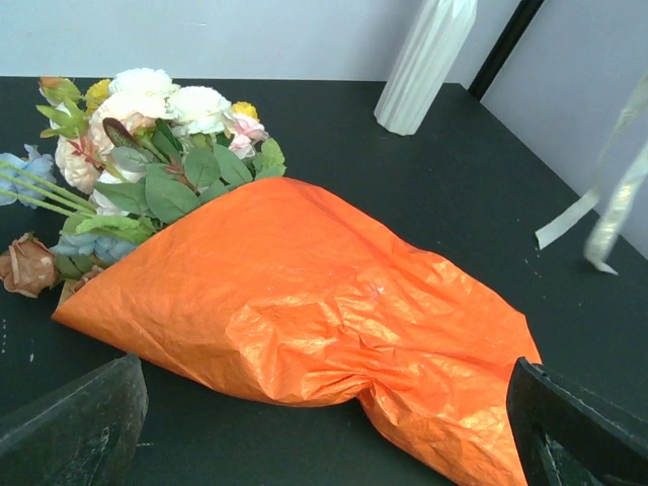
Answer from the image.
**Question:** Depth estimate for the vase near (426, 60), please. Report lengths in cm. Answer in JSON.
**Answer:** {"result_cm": 57.6}

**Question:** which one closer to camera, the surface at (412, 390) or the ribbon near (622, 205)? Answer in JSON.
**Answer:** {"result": "surface at (412, 390)"}

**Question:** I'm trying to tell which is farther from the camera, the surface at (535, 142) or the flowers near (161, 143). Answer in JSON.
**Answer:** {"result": "surface at (535, 142)"}

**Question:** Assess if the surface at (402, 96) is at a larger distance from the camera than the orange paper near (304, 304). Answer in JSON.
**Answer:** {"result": true}

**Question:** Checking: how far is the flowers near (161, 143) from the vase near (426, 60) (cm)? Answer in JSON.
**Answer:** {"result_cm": 41.6}

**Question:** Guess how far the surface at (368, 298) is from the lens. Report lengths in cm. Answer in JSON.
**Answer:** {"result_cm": 34.3}

